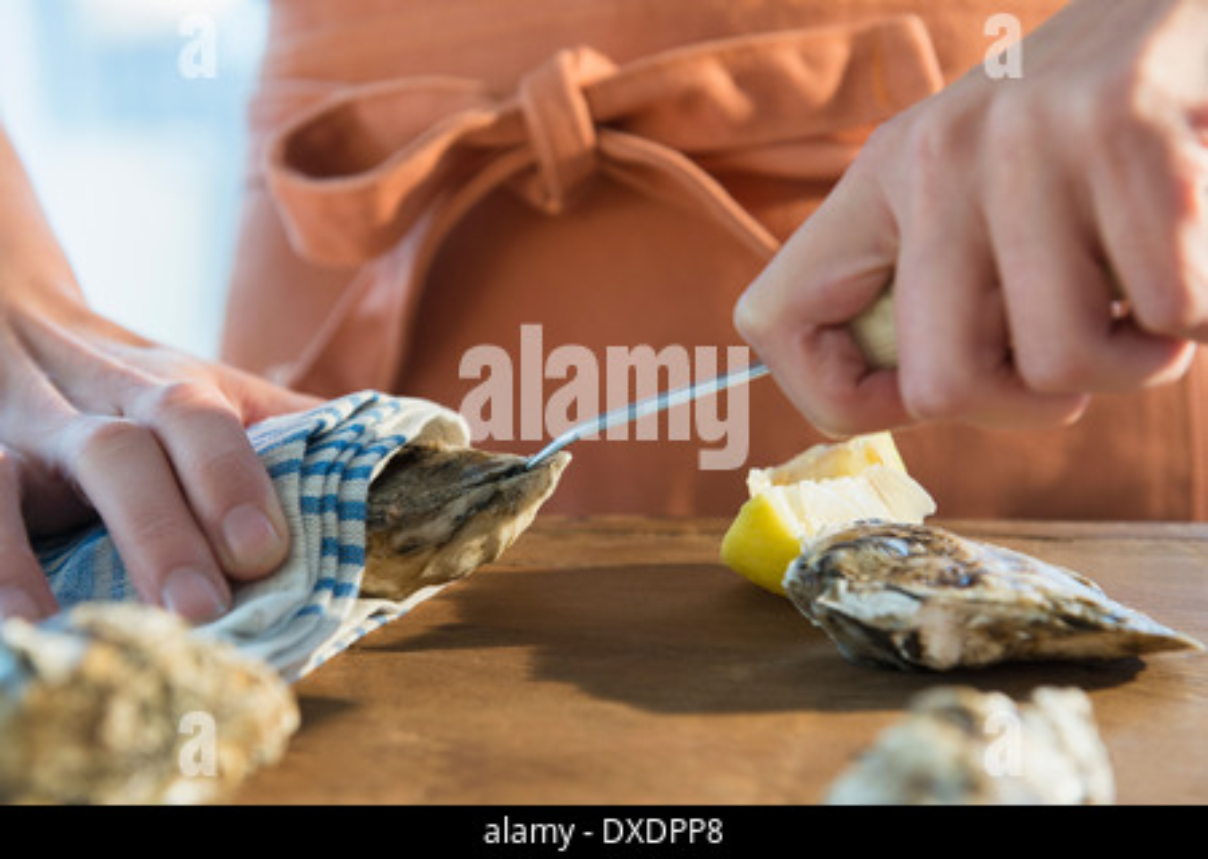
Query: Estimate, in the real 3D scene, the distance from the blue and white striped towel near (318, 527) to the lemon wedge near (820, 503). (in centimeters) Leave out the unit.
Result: 14.2
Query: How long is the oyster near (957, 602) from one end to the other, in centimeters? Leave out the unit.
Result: 9.3
